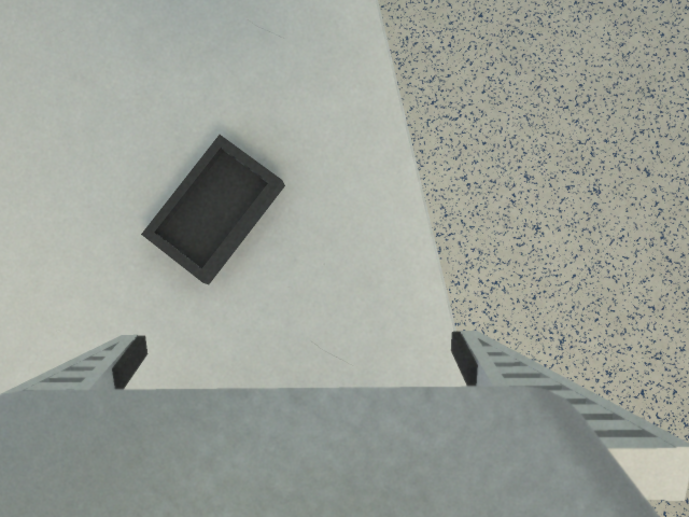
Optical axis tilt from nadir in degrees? Approximately 8°
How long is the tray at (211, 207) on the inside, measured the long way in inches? Approximately 3 inches
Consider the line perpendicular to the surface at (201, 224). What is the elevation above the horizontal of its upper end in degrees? Approximately 90°
